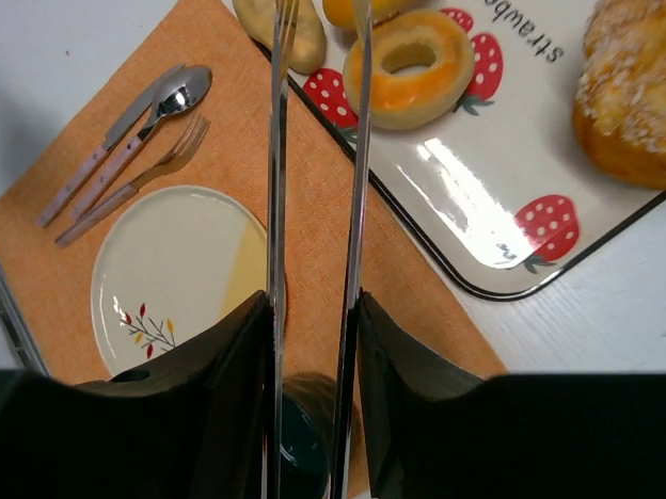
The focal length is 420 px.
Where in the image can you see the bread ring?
[408, 66]

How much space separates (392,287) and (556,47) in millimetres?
216

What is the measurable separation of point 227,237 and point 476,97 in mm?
238

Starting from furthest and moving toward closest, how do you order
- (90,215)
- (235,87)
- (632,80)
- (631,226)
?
(90,215)
(235,87)
(631,226)
(632,80)

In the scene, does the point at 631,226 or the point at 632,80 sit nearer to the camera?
the point at 632,80

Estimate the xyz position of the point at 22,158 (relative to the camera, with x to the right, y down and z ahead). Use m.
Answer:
(-0.357, -0.105, 0.476)

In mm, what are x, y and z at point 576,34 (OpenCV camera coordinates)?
(178, -157, 304)

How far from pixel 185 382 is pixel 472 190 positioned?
0.293m

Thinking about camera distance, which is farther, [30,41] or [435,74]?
[30,41]

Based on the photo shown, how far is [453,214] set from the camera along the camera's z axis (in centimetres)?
32.5

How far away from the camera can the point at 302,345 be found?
351 mm

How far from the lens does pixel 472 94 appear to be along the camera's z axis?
0.326 meters

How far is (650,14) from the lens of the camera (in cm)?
22.4

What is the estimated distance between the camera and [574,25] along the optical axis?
12.00 inches

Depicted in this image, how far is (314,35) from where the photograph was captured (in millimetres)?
343

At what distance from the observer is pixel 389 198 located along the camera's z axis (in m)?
0.330

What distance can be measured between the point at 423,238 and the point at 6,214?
45.7cm

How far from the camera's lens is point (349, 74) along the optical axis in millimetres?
318
